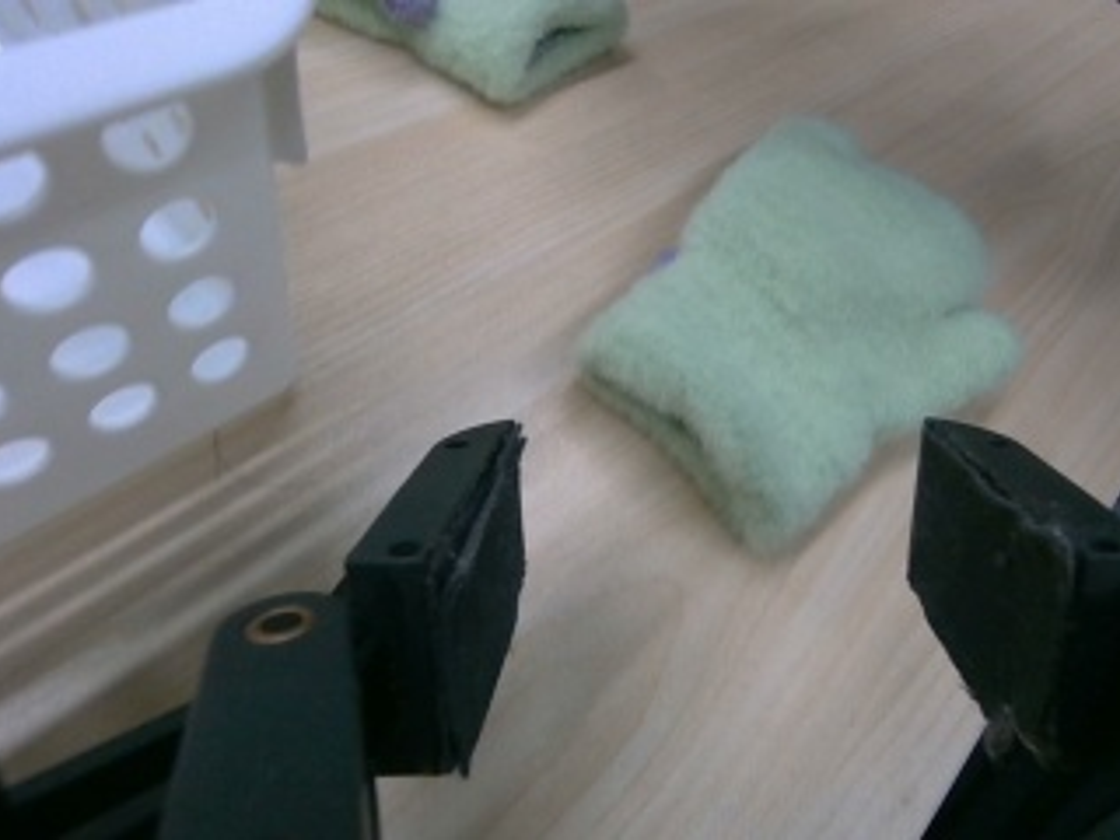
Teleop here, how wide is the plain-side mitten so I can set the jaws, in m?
Roughly 0.070 m
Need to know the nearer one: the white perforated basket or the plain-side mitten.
The white perforated basket
